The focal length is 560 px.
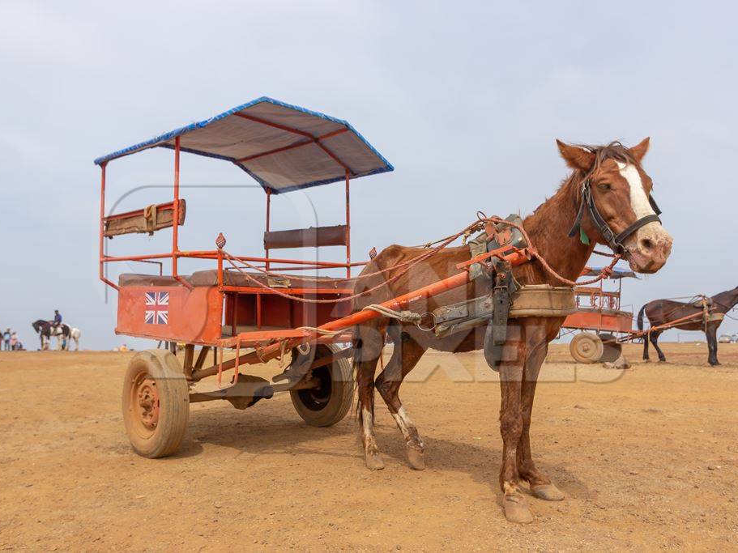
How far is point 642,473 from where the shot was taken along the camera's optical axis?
485 centimetres

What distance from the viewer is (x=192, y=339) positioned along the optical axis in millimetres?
5264

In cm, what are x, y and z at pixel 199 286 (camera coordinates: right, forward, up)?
(-159, 522, -9)

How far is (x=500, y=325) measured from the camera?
3944 millimetres

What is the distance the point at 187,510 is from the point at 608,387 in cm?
900

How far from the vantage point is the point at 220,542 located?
3345mm

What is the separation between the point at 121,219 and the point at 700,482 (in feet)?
19.5

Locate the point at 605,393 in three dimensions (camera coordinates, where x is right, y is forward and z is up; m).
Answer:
(4.12, 9.91, -2.04)

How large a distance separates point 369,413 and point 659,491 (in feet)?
8.06

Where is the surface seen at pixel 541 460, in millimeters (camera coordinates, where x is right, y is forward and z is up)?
(1591, 5227, -1698)

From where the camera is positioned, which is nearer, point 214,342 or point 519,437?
point 519,437

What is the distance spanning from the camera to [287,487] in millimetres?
4430

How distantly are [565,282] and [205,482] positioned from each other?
3.22 m

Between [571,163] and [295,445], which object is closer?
[571,163]

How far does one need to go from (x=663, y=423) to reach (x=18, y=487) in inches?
274

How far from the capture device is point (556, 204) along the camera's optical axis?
4.06m

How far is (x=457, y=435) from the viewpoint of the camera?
6439 mm

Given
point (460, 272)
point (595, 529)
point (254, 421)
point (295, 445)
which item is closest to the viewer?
point (595, 529)

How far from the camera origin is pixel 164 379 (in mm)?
5209

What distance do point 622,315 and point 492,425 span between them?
11208mm

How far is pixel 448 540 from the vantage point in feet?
11.1

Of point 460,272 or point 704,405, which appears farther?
point 704,405

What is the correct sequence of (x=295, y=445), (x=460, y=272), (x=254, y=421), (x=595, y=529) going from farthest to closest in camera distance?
(x=254, y=421), (x=295, y=445), (x=460, y=272), (x=595, y=529)
